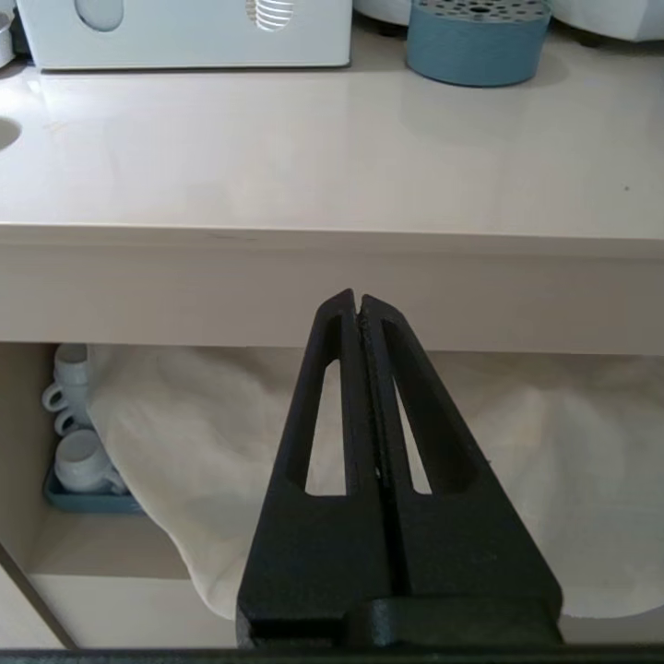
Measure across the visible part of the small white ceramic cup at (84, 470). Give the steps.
Actual span ≈ 7.7 cm
Opposite edges: (66, 436), (97, 492)
Span in pixels = √((97 - 66)² + (492 - 436)²) = 64 px
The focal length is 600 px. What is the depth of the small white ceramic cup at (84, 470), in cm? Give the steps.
Depth = focal length × actual span / span in pixels = 600 × 7.7 / 64 = 72.2 cm
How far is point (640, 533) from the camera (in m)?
0.68
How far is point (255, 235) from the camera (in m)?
0.35
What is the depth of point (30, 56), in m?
0.55
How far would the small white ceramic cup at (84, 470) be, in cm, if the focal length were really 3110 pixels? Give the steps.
Depth = focal length × actual span / span in pixels = 3110 × 7.7 / 64 = 374.2 cm
